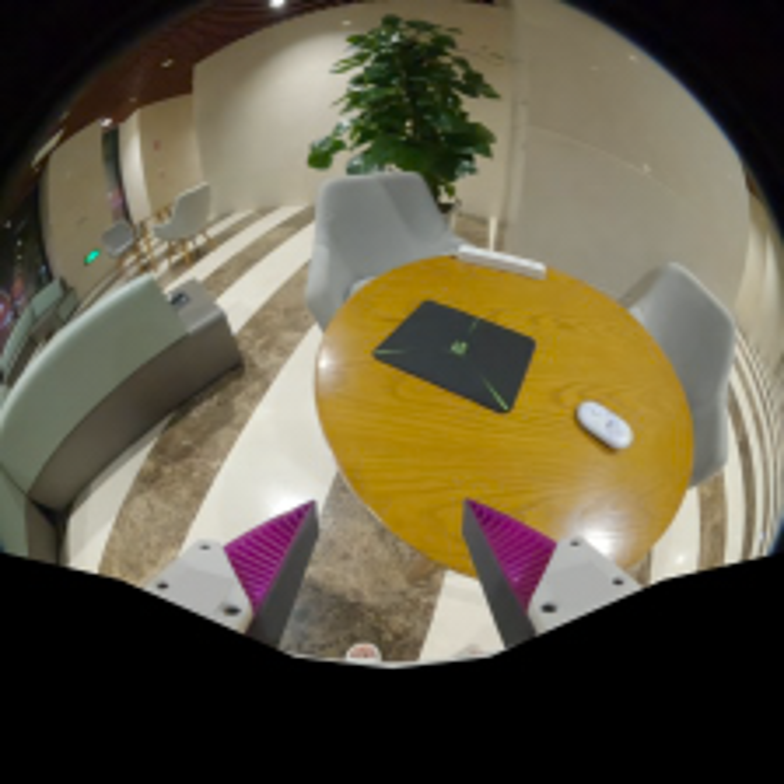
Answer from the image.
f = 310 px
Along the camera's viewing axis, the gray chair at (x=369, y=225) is 46.1 in out.
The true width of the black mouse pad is 9.5 in.
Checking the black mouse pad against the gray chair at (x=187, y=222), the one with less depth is the black mouse pad.
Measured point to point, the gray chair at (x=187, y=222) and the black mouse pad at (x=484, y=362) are 126.5 in apart.
